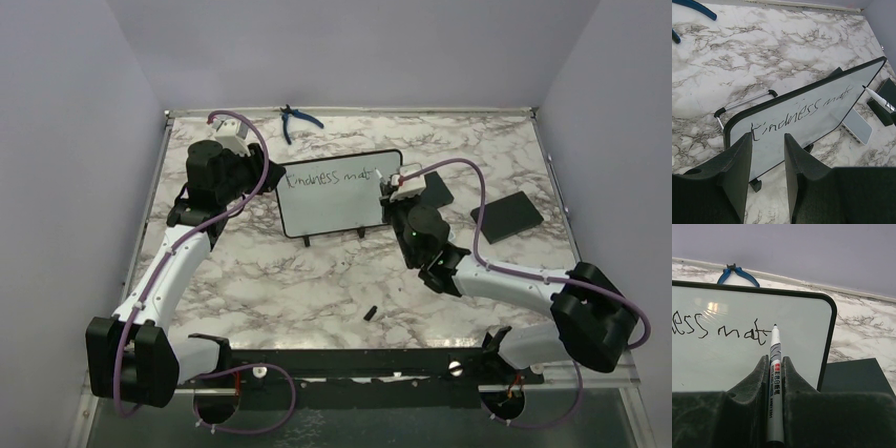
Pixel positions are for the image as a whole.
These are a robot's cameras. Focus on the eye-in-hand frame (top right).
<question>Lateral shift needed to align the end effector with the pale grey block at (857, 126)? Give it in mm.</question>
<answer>230 millimetres right</answer>
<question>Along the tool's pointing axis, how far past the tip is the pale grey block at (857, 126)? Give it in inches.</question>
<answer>8.4 inches</answer>
